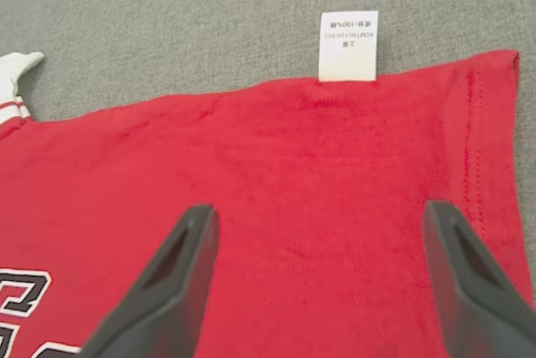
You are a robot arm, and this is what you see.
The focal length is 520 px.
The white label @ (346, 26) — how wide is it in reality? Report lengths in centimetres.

2.5 cm

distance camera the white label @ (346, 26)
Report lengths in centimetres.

23.3 cm

